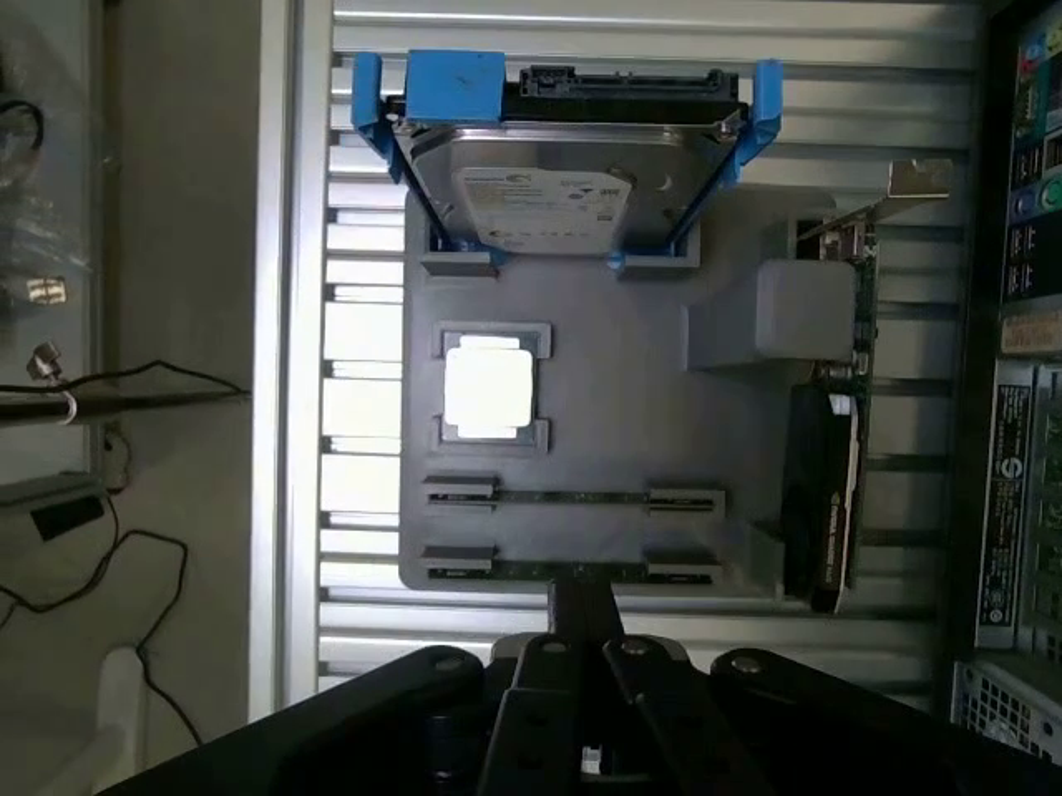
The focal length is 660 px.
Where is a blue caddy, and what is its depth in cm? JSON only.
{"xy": [556, 173], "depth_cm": 20.8}
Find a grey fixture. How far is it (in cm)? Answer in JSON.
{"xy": [581, 373], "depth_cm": 32.8}
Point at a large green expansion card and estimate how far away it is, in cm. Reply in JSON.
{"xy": [825, 481], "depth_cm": 25.8}
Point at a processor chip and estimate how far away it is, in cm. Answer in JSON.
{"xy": [492, 390], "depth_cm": 31.6}
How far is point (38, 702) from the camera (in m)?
1.219
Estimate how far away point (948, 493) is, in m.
0.329
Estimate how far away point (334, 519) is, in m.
0.346
